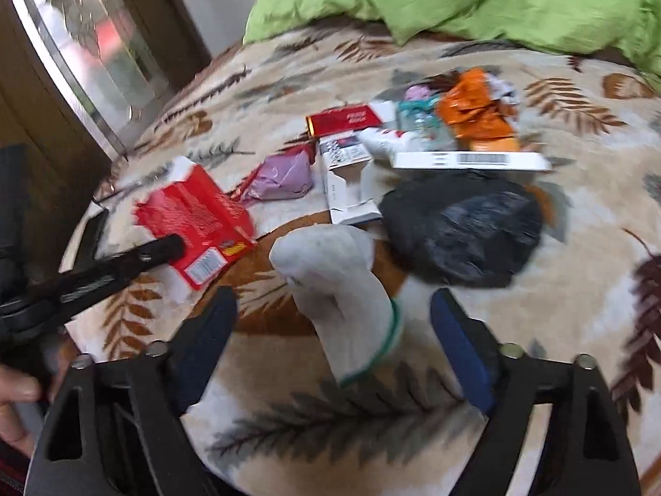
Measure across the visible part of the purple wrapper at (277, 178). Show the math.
Actual size ≈ 4.1 cm
Opposite edges: (274, 154), (280, 200)
Size in the image = √((280 − 274)² + (200 − 154)²) = 46 px
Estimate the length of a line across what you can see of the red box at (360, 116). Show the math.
Actual size ≈ 9.0 cm
Opposite edges: (307, 126), (396, 110)
Size in the image = √((396 − 307)² + (126 − 110)²) = 90 px
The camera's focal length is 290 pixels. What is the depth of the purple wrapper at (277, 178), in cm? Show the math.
Depth = focal length × actual size / size in the image = 290 × 4.1 / 46 = 25.8 cm
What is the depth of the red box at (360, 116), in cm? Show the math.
Depth = focal length × actual size / size in the image = 290 × 9.0 / 90 = 29.0 cm
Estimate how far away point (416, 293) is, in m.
0.185
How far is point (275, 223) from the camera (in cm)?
25.7
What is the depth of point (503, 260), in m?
0.157
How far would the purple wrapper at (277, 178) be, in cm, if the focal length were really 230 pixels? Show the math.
Depth = focal length × actual size / size in the image = 230 × 4.1 / 46 = 20.5 cm
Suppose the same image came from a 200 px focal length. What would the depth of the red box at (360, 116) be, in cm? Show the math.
Depth = focal length × actual size / size in the image = 200 × 9.0 / 90 = 20.0 cm
